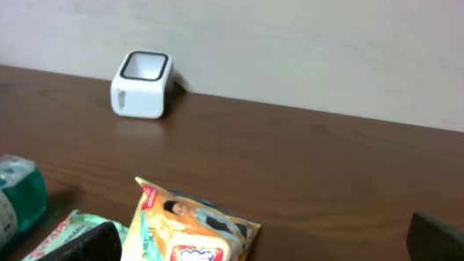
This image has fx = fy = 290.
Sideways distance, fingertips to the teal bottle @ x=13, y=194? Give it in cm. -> 21.1cm to the left
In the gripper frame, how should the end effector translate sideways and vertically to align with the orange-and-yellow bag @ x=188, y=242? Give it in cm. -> 5.3cm to the left, then 8.8cm down
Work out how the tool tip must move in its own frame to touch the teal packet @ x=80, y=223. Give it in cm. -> 15.3cm to the left, then 9.4cm down, then 11.8cm forward
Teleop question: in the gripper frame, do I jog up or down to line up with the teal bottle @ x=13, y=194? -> Down
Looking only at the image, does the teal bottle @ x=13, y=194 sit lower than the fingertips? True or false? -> False
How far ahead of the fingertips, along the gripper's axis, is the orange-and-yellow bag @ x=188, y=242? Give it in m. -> About 0.091m
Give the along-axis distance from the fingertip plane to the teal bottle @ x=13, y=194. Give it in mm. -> About 128mm
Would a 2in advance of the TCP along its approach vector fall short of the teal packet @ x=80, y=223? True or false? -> True
